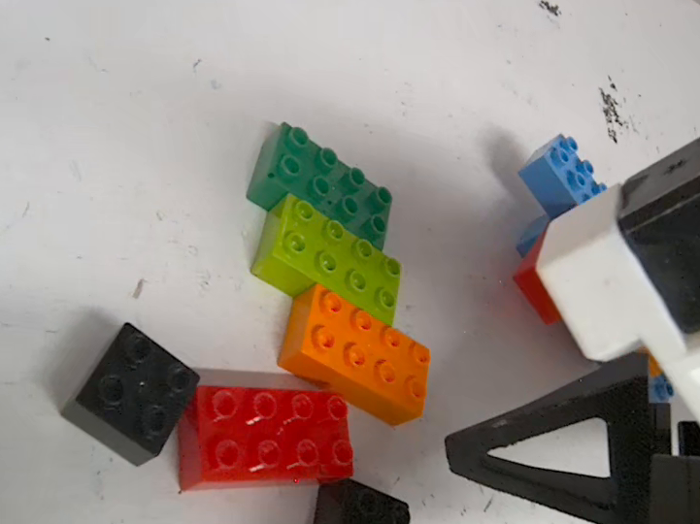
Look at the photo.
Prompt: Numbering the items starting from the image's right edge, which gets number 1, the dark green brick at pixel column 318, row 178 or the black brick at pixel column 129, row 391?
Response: the dark green brick

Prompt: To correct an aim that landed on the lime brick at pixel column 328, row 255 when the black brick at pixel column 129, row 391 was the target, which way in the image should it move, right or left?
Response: left

